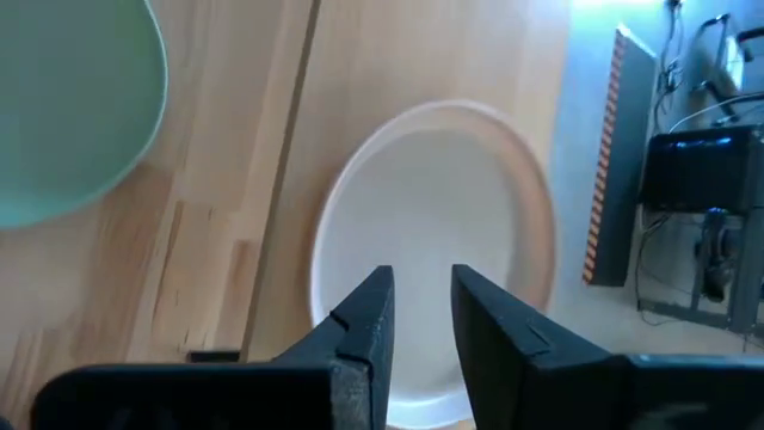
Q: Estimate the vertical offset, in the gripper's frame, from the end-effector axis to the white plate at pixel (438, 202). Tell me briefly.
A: The gripper should go 0.8 in down.
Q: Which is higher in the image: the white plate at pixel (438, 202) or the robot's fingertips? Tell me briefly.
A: The white plate at pixel (438, 202) is higher in the image.
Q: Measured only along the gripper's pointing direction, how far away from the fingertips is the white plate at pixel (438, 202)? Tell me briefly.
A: Around 5.2 in to go.
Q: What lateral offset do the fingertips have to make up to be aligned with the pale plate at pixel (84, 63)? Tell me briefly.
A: Something like 8.1 in to the left.
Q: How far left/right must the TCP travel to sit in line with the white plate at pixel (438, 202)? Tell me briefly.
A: 0.8 in to the right, roughly.
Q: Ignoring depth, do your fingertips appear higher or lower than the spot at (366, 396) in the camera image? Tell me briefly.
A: The fingertips are higher in the camera image.
